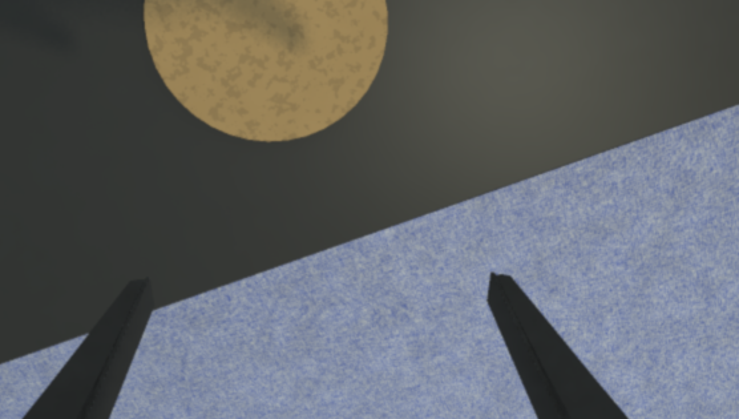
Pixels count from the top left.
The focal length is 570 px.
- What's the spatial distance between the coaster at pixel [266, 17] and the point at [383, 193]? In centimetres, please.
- about 9.5 cm
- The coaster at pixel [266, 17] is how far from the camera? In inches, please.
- about 8.6 in
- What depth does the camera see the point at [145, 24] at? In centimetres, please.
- about 21.4 cm
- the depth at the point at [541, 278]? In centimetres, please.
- about 119.3 cm
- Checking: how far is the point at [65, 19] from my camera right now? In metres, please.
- about 0.214 m
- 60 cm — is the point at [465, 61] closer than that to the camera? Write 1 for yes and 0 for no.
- 1
